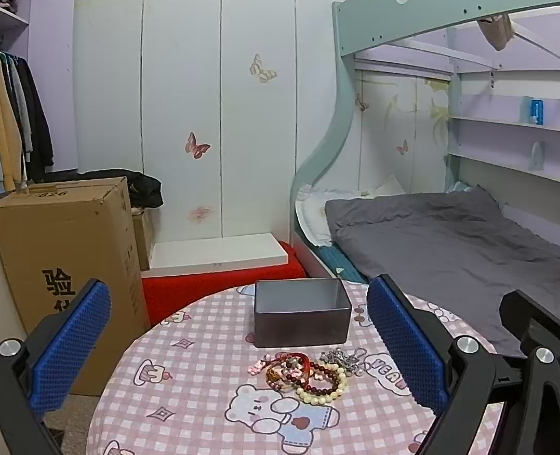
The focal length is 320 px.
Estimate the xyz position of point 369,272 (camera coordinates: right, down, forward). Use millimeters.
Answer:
(336, 174, 1170)

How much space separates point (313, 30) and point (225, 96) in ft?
1.98

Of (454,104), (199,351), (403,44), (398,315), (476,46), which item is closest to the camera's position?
(398,315)

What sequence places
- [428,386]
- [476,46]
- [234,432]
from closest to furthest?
[428,386]
[234,432]
[476,46]

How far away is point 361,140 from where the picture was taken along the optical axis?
1741mm

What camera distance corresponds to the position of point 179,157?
1.50 metres

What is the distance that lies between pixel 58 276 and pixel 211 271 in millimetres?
687

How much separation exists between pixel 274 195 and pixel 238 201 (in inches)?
7.57

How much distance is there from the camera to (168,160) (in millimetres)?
1489

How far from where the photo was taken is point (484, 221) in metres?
1.43

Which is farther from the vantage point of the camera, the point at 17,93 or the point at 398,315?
the point at 17,93

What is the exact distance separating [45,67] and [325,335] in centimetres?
158.5

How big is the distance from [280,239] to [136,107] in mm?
1036

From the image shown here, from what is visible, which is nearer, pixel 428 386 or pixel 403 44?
pixel 428 386

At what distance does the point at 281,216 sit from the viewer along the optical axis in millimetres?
1759

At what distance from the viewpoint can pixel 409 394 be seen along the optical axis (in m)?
0.36

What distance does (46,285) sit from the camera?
0.83 meters

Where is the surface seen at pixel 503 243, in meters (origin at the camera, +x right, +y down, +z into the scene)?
(1.002, 0.105, 1.183)

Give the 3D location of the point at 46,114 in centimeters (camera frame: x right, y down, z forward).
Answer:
(-108.6, -50.7, 114.2)

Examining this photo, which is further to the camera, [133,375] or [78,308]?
[133,375]

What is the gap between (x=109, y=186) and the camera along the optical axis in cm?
91.6

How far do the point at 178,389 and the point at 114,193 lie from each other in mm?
727

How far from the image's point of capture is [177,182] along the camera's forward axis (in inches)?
60.65
